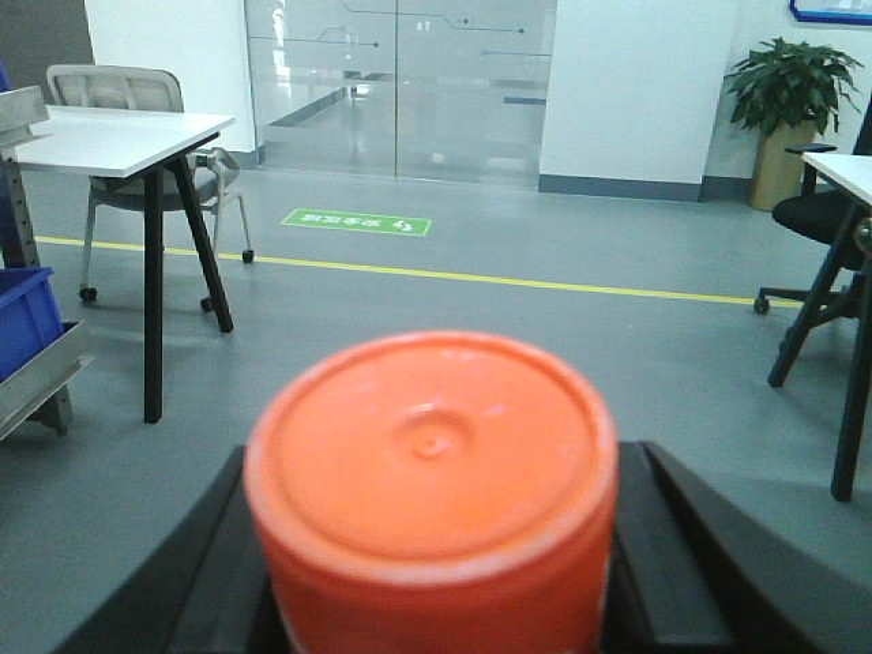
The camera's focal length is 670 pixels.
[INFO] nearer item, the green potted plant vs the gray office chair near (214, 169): the gray office chair
